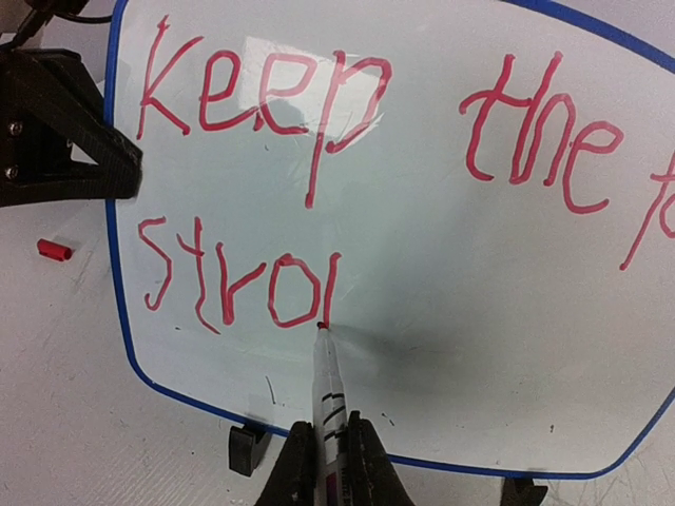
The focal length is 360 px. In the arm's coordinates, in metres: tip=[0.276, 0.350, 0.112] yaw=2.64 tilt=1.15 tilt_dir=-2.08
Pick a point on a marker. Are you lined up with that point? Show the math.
Marker: at (333, 490)
Spot straight below the gripper: (337, 438)
Error right in the image: about -0.002 m
Error up in the image: about -0.016 m
Image right, in the arm's axes = (cos(yaw), sin(yaw)) = (cos(2.64), sin(2.64)) = (-0.877, 0.481)
Image up, in the arm's axes = (-sin(yaw), cos(yaw)) = (-0.481, -0.877)
Move = error right * image right + error up * image up = -0.002 * (-0.877, 0.481) + (-0.016) * (-0.481, -0.877) = (0.009, 0.013) m
Target = tip + move = (0.276, 0.350) + (0.009, 0.013) = (0.285, 0.363) m
Length of the move = sqrt(0.009^2 + 0.013^2) = 0.016 m
Lined up (within 0.02 m)? 0.016 < 0.02, so yes
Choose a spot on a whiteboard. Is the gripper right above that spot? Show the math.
Whiteboard: at (437, 178)
Spot straight below the gripper: (337, 438)
Error right in the image: about 0.031 m
Error up in the image: about 0.070 m
Image right, in the arm's axes = (cos(yaw), sin(yaw)) = (cos(2.64), sin(2.64)) = (-0.877, 0.481)
Image up, in the arm's axes = (-sin(yaw), cos(yaw)) = (-0.481, -0.877)
Move = error right * image right + error up * image up = 0.031 * (-0.877, 0.481) + 0.070 * (-0.481, -0.877) = (-0.061, -0.046) m
Target = tip + move = (0.276, 0.350) + (-0.061, -0.046) = (0.215, 0.304) m
Length of the move = sqrt((-0.061)^2 + (-0.046)^2) = 0.076 m
Lined up (within 0.02 m)? 0.076 >= 0.02, so no
